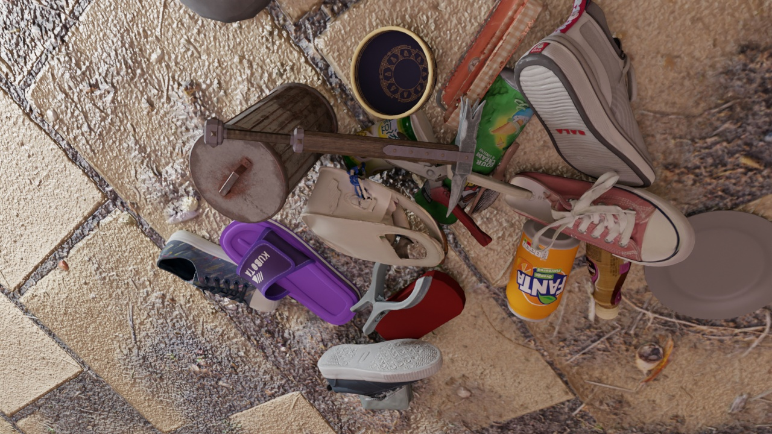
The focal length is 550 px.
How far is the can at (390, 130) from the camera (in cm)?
77.0
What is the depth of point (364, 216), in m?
0.73
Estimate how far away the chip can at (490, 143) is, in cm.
73.5
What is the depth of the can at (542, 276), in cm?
79.7
